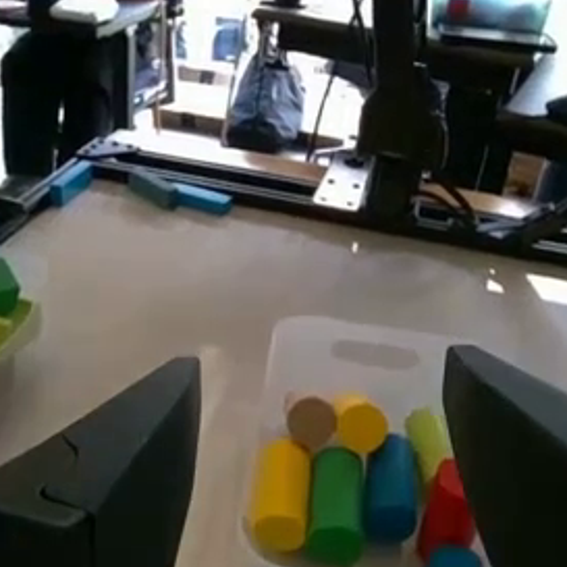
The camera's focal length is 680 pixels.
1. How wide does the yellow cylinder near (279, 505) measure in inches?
1.2 inches
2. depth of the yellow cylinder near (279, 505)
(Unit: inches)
14.5 inches
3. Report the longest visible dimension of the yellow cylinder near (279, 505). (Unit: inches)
2.5 inches
